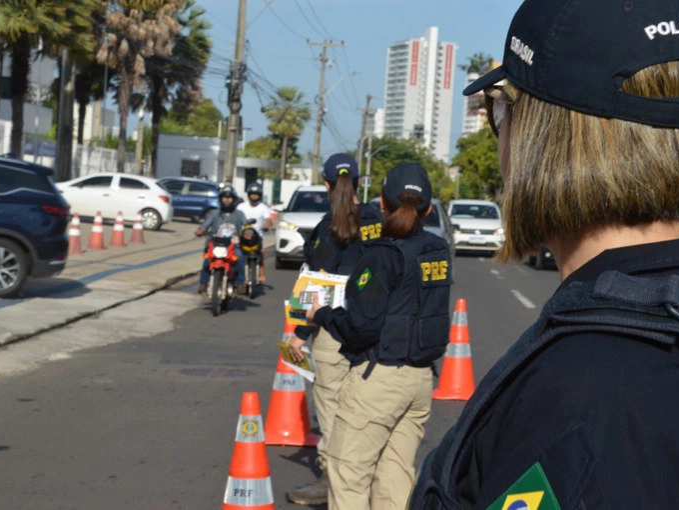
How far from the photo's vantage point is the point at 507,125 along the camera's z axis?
145 cm

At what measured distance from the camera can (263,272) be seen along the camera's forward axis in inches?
693

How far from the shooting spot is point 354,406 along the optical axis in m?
4.57

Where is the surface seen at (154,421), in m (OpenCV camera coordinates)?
(-1.32, 1.18, 7.59)

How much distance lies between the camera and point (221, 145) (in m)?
70.5

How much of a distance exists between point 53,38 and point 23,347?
64.4 feet

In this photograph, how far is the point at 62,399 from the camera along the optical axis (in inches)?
323

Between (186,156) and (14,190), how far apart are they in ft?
189

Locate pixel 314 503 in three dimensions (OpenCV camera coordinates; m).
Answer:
(-0.14, 1.35, 5.80)

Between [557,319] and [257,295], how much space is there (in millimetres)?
15982

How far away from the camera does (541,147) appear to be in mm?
1333

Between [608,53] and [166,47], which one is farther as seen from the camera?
[166,47]

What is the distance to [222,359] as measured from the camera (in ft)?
34.8

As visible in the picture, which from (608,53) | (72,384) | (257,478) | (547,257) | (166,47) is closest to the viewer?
(608,53)

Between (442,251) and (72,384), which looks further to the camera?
(72,384)

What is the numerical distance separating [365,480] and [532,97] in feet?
11.3

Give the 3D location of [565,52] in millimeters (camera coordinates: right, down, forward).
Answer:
(274, -245, 1290)

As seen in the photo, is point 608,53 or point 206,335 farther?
point 206,335

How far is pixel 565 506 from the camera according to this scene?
106 cm

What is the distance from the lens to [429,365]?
4.84 metres

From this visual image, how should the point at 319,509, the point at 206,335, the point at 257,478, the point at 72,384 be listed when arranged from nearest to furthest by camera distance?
the point at 257,478
the point at 319,509
the point at 72,384
the point at 206,335

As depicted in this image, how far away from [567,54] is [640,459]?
1.64ft

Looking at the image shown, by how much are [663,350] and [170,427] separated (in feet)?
21.7
